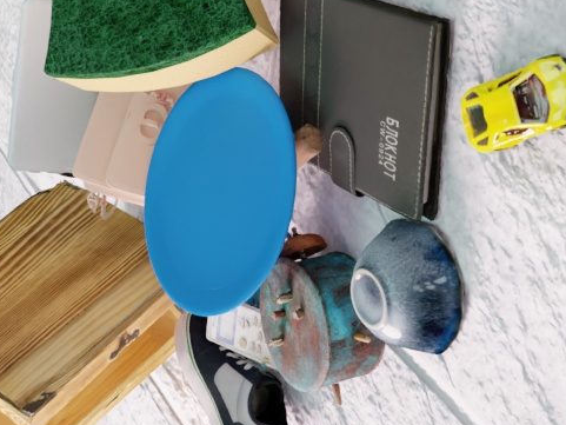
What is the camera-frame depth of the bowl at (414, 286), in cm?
85.2
